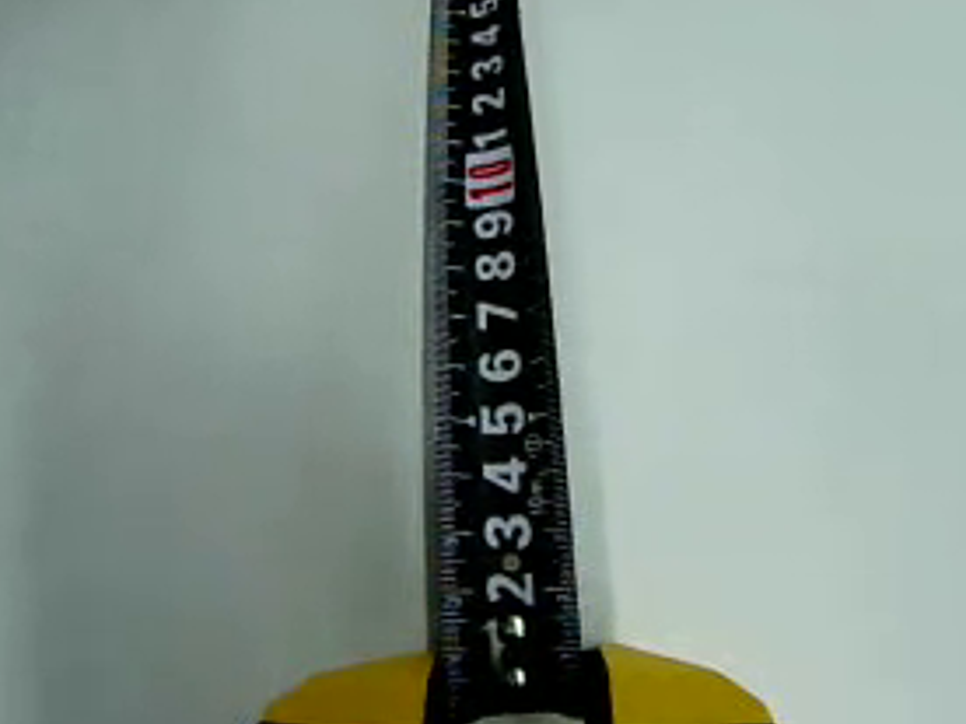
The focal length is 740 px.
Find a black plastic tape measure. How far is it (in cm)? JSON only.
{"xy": [498, 515], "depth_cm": 11.7}
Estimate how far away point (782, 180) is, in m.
0.166
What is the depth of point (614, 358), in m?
0.151
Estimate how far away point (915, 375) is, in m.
0.149
